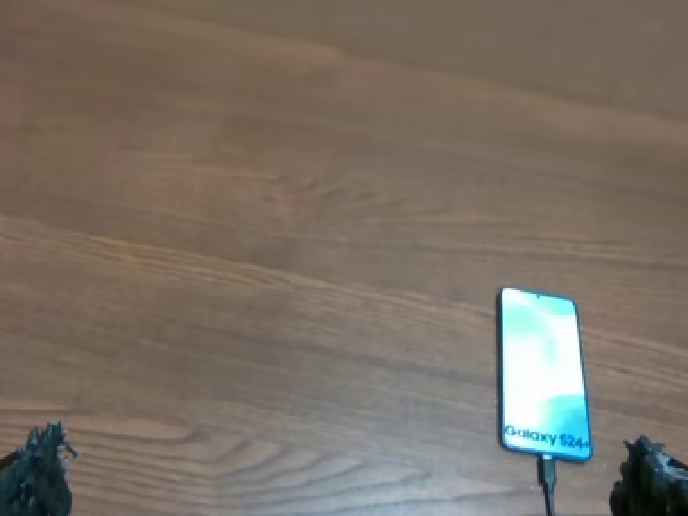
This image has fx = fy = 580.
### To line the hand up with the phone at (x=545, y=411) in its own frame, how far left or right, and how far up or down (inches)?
6.4 inches right / 9.7 inches down

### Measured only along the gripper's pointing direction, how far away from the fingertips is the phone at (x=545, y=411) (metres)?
0.312 metres

